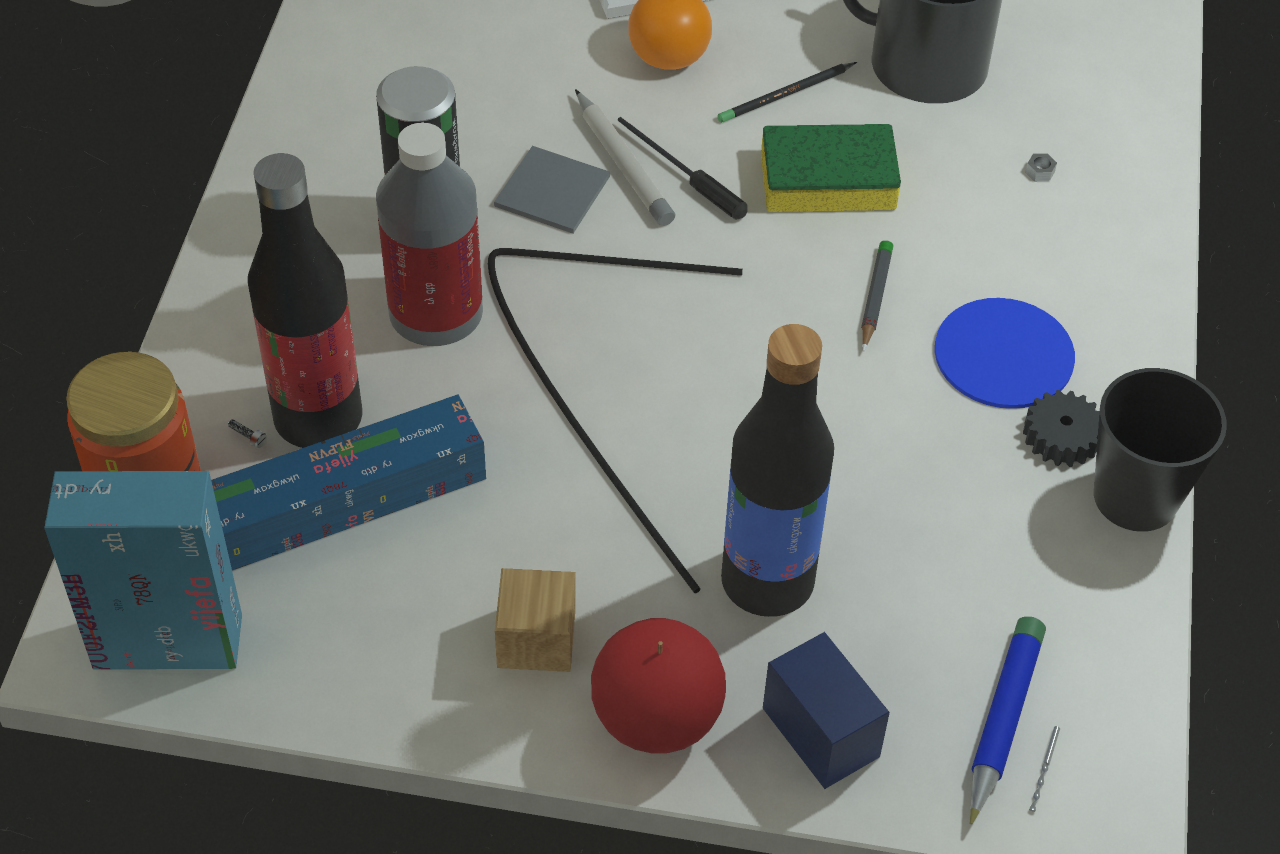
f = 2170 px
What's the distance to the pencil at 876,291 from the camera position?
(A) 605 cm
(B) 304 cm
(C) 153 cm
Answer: (C) 153 cm
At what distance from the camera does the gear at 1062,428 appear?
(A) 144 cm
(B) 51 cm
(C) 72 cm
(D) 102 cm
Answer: (A) 144 cm
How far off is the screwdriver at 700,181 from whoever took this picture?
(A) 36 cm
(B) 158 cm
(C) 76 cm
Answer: (B) 158 cm
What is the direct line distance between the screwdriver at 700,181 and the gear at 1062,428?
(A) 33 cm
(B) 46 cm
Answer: (A) 33 cm
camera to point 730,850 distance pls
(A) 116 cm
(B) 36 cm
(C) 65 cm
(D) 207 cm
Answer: (D) 207 cm
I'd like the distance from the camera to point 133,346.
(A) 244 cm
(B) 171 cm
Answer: (A) 244 cm
